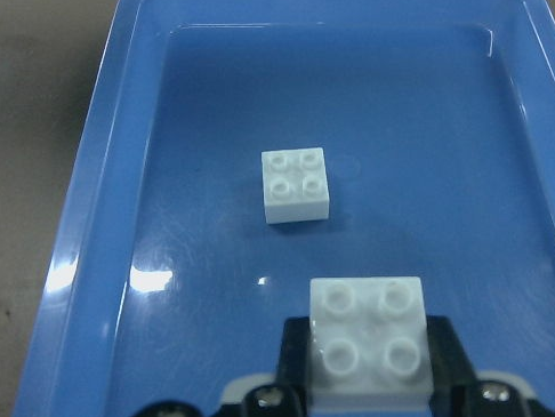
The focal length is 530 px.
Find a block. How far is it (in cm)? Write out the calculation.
Location: (369, 352)
Endpoints: (370, 277), (372, 409)
Size in the image = √((372 − 370)² + (409 − 277)²) = 132 px
Actual size ≈ 3.4 cm
Distance from the camera = focal length × actual size ÷ size in the image = 530 × 3.4 ÷ 132 = 13.7 cm
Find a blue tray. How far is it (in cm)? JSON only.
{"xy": [431, 78], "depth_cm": 33.2}
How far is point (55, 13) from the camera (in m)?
0.36
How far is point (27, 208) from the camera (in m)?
0.27
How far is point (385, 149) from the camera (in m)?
0.30
